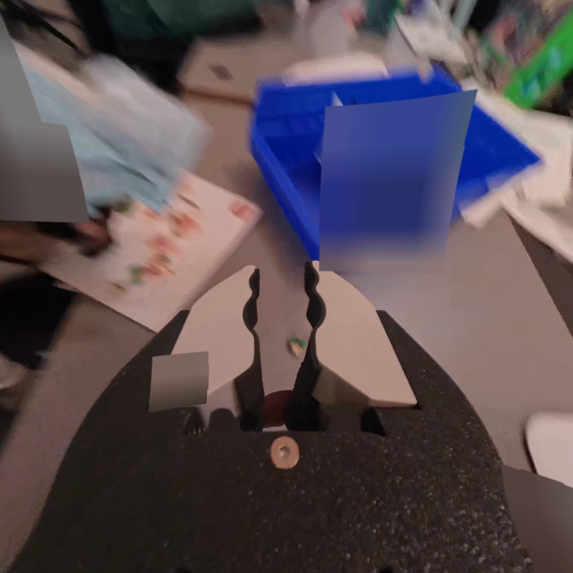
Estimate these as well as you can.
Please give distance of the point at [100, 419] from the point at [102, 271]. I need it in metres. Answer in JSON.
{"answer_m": 0.249}
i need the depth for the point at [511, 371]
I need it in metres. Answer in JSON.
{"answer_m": 0.263}
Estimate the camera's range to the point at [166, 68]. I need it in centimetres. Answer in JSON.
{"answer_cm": 57.0}
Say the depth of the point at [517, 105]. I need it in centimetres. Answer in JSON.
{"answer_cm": 55.4}
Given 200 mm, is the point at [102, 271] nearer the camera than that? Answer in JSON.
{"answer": false}
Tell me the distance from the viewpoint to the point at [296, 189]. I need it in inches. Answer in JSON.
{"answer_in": 13.7}
